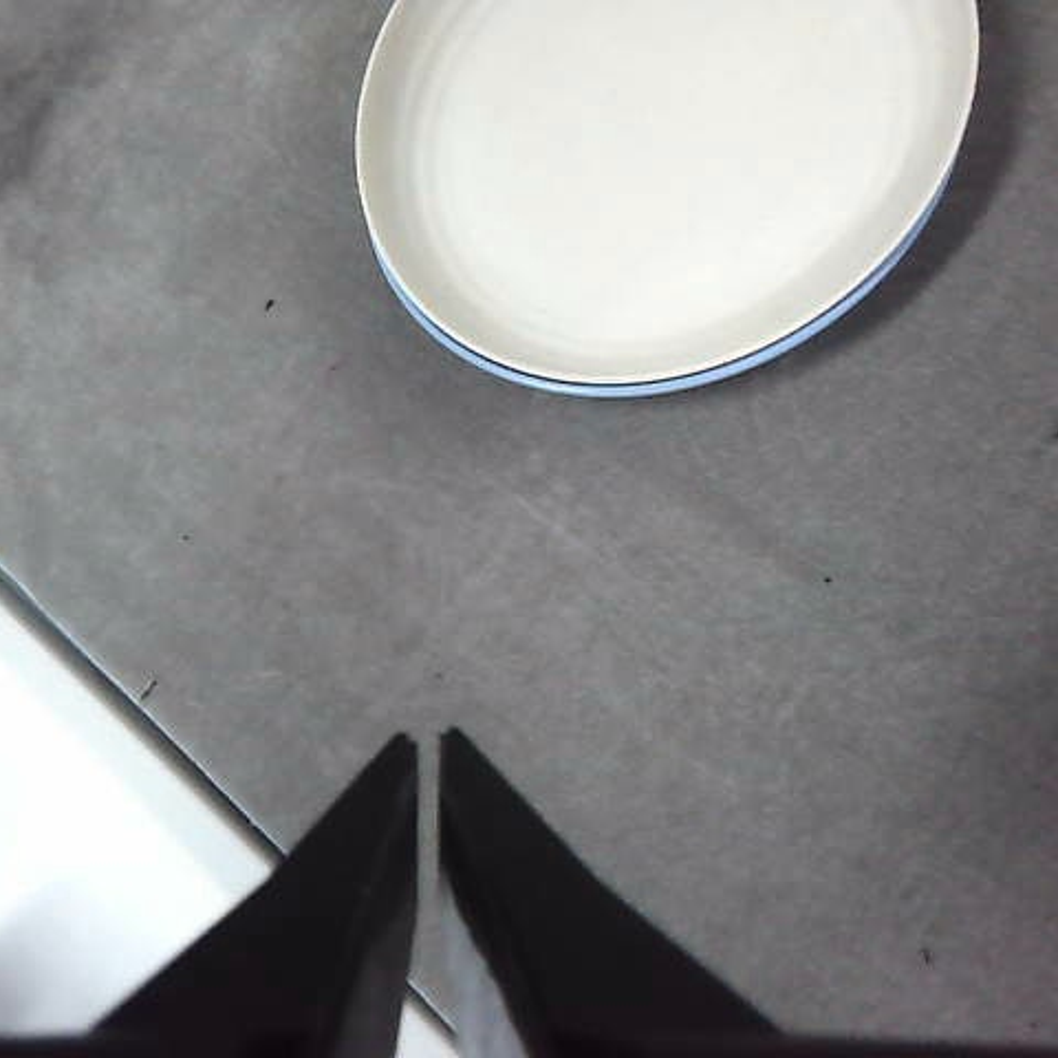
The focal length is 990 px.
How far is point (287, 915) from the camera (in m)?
0.080
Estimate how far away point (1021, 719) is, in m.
0.279
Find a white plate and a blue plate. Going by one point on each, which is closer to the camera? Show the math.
White plate: pixel (671, 179), depth ~ 34.7 cm
Blue plate: pixel (704, 375), depth ~ 31.4 cm
Comparison: 31.4 < 34.7
Answer: blue plate
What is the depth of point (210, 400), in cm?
39.7
